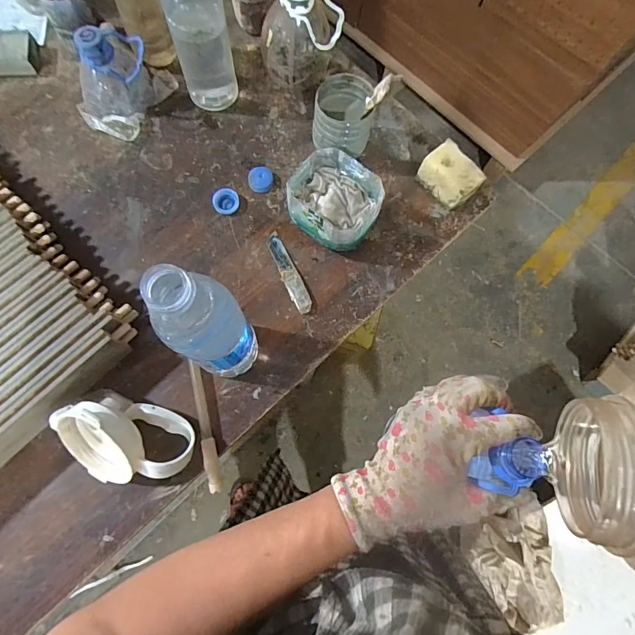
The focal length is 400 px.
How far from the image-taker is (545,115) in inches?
46.83

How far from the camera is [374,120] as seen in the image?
538mm

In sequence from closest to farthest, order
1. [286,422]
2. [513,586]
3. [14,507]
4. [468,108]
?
1. [14,507]
2. [513,586]
3. [286,422]
4. [468,108]

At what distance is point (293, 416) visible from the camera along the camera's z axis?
1203 mm

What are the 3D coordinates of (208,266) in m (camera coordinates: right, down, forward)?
(-0.129, -0.061, 0.469)

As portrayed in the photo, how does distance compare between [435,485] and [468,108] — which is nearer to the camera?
[435,485]

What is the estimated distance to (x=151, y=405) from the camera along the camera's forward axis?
0.411 m

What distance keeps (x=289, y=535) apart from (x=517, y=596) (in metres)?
0.805

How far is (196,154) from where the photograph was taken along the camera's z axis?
508 mm

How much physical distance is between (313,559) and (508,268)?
4.241 feet

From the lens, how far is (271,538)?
0.926 feet

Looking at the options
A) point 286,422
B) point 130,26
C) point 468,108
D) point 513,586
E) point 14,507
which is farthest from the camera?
point 468,108

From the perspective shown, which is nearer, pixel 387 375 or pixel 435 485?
pixel 435 485

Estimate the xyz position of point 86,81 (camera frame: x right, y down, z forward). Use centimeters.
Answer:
(-28.3, -28.9, 48.6)

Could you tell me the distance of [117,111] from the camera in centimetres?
50.1

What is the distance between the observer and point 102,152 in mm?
500

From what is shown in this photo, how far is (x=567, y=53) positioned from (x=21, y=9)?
47.26 inches

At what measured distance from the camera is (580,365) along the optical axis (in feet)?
4.148

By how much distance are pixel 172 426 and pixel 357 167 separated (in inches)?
13.47

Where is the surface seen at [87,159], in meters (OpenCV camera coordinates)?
(-0.287, -0.198, 0.497)

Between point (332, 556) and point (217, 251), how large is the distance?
342mm

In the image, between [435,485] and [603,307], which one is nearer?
[435,485]

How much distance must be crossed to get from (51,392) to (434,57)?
1.475 m
